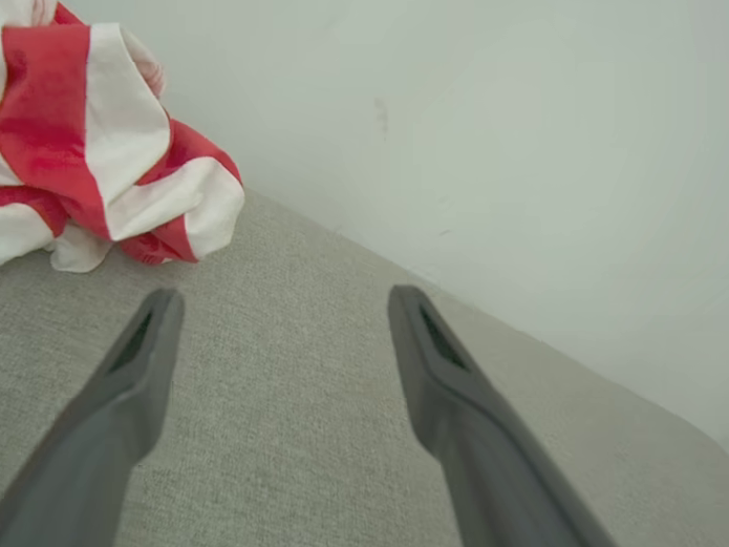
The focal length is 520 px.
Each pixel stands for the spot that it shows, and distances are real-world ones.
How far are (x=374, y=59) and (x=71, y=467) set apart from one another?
51.1 centimetres

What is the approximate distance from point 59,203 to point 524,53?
19.24 inches

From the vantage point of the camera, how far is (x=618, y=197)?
0.664 m

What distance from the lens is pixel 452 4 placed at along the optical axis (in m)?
0.492

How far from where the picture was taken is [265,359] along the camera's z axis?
0.250m

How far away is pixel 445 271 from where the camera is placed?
69.1cm

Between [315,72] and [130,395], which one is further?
[315,72]

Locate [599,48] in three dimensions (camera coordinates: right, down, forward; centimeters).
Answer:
(23.5, -22.8, 54.6)

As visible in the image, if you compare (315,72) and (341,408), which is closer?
(341,408)

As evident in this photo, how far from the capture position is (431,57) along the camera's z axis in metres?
0.520

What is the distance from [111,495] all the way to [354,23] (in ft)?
1.634

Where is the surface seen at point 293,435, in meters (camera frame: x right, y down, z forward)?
(-0.031, 0.070, 0.229)

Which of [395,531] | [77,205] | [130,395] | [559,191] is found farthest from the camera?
[559,191]

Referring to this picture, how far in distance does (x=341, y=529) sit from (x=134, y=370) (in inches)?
6.39

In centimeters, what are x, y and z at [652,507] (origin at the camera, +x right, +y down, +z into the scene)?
(18.6, 15.2, 38.4)

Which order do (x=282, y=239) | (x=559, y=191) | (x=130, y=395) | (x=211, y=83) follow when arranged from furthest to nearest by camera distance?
(x=559, y=191) → (x=211, y=83) → (x=282, y=239) → (x=130, y=395)

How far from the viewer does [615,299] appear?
764 millimetres

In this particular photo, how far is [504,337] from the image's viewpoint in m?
0.448

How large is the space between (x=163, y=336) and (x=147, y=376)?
0.010 metres

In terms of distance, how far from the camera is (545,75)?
0.553 m

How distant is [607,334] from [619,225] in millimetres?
186

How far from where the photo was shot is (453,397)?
3.16 inches

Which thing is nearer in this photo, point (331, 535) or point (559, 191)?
point (331, 535)
